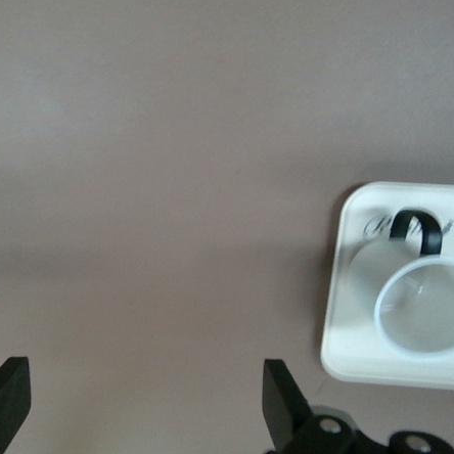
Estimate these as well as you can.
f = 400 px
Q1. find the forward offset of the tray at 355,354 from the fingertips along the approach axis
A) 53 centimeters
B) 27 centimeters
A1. B

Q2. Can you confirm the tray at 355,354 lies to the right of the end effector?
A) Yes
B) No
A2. A

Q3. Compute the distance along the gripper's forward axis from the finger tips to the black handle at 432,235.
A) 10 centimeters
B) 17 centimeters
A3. B

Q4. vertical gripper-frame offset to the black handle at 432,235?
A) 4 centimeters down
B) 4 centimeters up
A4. B

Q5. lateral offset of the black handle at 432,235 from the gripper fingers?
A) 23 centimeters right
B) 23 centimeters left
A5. A

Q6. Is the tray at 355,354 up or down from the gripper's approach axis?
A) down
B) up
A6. A

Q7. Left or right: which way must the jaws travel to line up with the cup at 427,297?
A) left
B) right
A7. B

